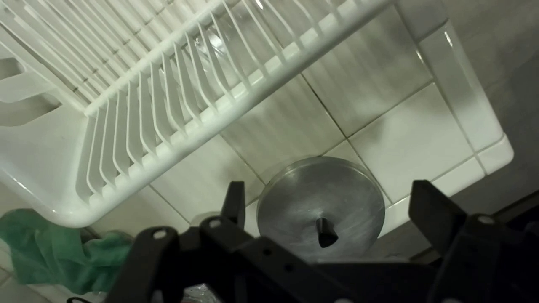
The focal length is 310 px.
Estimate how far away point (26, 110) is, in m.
0.294
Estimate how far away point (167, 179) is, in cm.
37.3
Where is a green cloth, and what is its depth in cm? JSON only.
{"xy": [63, 248], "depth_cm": 37.3}
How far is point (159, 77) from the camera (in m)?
0.304
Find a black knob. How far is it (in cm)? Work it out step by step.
Location: (326, 236)
Edges: (319, 218), (330, 245)
Size in the image = √((330 - 319)² + (245 - 218)²) = 29 px
True size ≈ 3.2 cm
Distance = focal length × true size / size in the image = 310 × 3.2 / 29 = 34.2 cm
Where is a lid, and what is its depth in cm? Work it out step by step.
Location: (294, 206)
Edges: (272, 178), (377, 238)
Size in the image = √((377 - 272)² + (238 - 178)²) = 121 px
True size ≈ 14.9 cm
Distance = focal length × true size / size in the image = 310 × 14.9 / 121 = 38.2 cm
